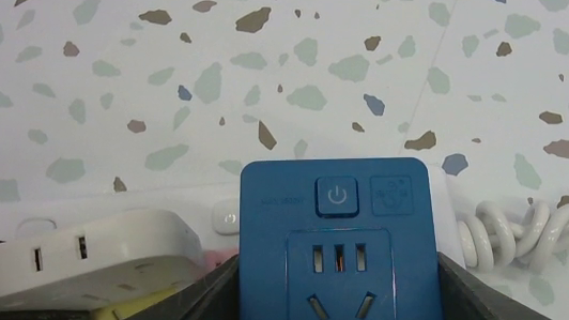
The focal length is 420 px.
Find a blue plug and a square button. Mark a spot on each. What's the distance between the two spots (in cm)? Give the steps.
Blue plug: pixel (339, 260), depth ≈ 12.4 cm
Square button: pixel (337, 191), depth ≈ 12.6 cm
Offset in the image plane ≈ 2.0 cm
Depth offset = 12.6 − 12.4 = 0.2 cm
Total distance = √(offset in the image plane² + depth offset²) = √(2.0² + 0.2²) = 2.0 cm
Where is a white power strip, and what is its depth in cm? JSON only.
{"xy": [131, 255], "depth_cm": 12.7}
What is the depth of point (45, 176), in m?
0.219
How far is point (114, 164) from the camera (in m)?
0.223
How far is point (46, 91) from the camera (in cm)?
23.3
